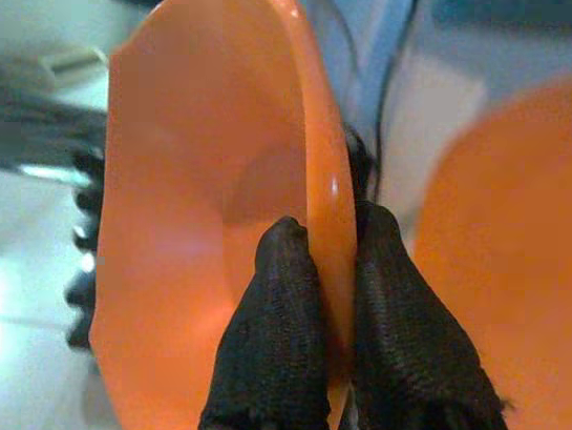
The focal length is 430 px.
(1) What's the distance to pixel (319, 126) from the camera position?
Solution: About 81mm
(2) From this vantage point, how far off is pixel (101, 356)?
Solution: About 213mm
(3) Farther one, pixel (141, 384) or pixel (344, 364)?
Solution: Pixel (141, 384)
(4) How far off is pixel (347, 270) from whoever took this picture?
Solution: About 76mm
